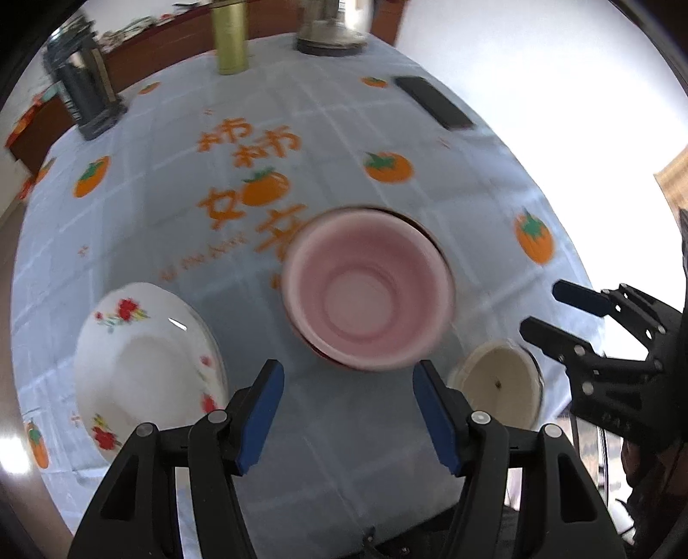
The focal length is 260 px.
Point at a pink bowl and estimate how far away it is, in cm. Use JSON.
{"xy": [367, 296], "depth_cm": 23.0}
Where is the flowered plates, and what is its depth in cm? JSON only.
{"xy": [146, 365], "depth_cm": 18.4}
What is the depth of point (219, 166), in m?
0.268
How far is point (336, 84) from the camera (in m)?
0.343
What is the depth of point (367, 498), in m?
0.191
